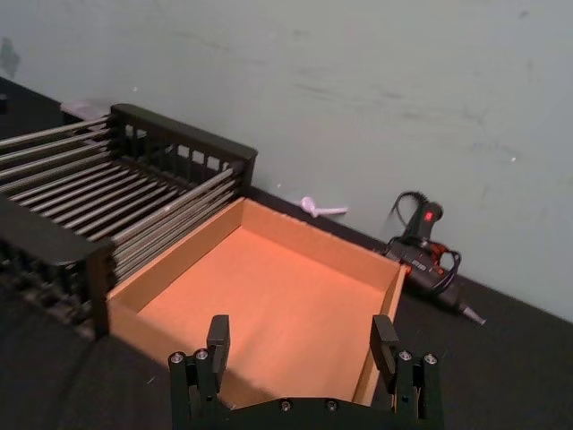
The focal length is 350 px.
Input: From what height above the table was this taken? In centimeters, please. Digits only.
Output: 24.7
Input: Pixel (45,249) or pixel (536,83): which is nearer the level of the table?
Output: pixel (45,249)
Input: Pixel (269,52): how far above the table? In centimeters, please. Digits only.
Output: 18.7
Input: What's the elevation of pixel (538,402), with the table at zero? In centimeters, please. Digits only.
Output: 0.0
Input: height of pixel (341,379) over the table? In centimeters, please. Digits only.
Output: 0.0
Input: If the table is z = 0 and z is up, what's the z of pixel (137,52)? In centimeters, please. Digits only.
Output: 13.4
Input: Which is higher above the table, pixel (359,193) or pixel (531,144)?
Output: pixel (531,144)
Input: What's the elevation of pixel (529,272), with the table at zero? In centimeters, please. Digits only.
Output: 3.5
